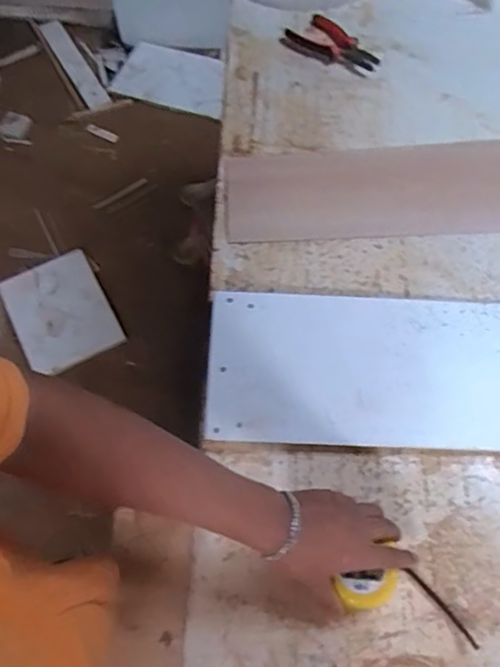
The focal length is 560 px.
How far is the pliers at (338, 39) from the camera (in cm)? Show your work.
Edge pixels: (285, 28), (373, 71)
Real size parallel to the image plane: about 16.0 cm
Apparent size = sqrt((373 - 285)^2 + (71 - 28)^2) = 98 px
Distance = focal length * real size / apparent size = 560 * 16.0 / 98 = 91.4 cm
